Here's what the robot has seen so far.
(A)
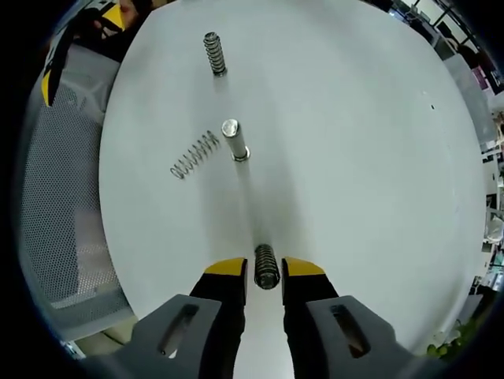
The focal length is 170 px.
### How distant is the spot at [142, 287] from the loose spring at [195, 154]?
168 mm

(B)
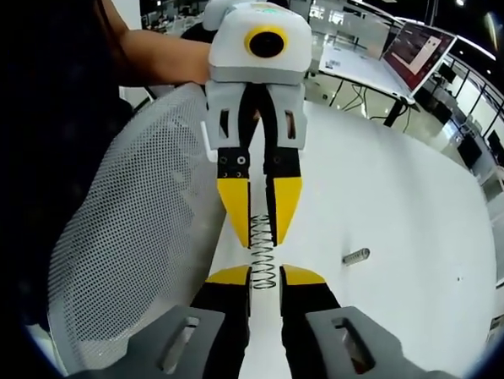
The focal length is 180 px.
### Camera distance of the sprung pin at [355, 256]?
201 mm

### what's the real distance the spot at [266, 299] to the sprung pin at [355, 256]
133 mm

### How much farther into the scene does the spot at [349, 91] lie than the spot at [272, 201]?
1997 mm

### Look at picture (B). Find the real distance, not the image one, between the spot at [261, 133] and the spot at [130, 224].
313 mm

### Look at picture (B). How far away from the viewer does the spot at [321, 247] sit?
244 mm

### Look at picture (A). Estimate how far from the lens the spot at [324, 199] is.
145 mm

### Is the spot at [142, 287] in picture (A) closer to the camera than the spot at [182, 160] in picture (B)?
yes

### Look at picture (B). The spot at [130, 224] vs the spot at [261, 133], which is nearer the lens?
the spot at [130, 224]

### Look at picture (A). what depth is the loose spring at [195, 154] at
149 mm

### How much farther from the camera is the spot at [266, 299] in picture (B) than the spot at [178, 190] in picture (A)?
60 mm

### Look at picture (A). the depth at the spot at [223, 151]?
149 mm

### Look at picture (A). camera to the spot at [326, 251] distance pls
141 mm

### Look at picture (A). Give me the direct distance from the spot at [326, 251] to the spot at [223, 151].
135 mm

